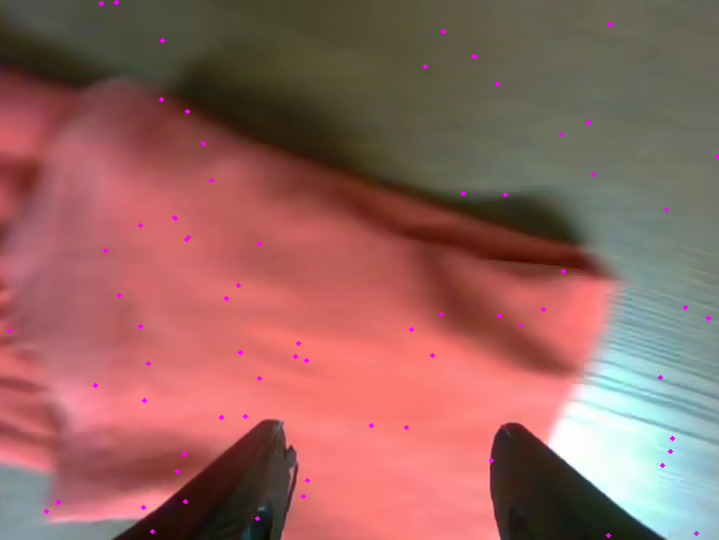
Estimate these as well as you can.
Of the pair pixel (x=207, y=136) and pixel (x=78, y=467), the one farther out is pixel (x=78, y=467).
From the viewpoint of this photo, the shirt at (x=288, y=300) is 177 millimeters away.
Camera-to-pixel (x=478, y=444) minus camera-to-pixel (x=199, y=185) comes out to 40 millimeters.
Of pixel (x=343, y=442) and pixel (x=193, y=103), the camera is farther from pixel (x=343, y=442).
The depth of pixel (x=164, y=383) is 189 millimeters.
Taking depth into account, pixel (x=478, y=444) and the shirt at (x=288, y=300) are 102 millimeters apart.
